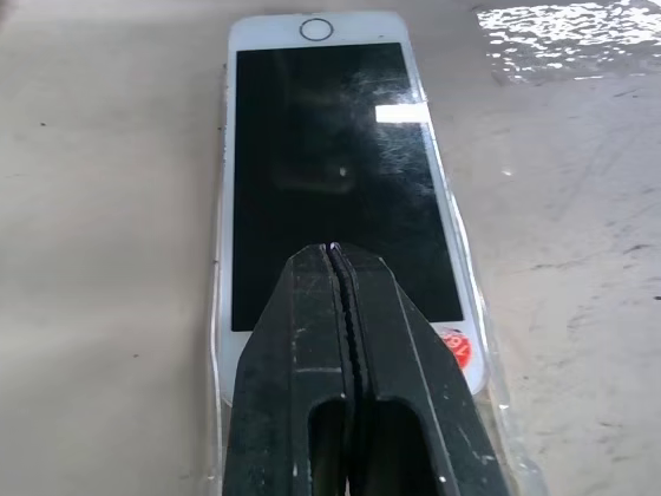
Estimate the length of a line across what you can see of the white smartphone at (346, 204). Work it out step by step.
True span ≈ 5.9 cm
Edge pixels: (221, 209), (452, 201)
Apparent span = √((452 − 221)² + (209 − 201)²) = 231 px
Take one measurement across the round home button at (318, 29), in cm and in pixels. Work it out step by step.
True span ≈ 1.0 cm
Edge pixels: (300, 29), (333, 29)
Apparent span = 333 − 300 = 33 px
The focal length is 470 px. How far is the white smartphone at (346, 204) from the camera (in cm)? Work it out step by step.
Distance = focal length × true span / apparent span = 470 × 5.9 / 231 = 12.0 cm
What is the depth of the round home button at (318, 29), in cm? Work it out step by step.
Distance = focal length × true span / apparent span = 470 × 1.0 / 33 = 14.2 cm
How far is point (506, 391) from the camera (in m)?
0.097
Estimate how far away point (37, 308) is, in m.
0.114
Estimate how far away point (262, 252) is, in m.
0.112
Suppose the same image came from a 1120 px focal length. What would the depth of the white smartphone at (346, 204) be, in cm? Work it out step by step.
Distance = focal length × true span / apparent span = 1120 × 5.9 / 231 = 28.6 cm
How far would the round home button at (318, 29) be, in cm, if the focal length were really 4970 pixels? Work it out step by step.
Distance = focal length × true span / apparent span = 4970 × 1.0 / 33 = 150.6 cm
